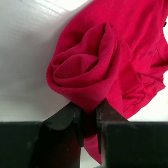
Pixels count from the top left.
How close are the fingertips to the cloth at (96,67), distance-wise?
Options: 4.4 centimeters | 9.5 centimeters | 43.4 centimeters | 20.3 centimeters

4.4 centimeters

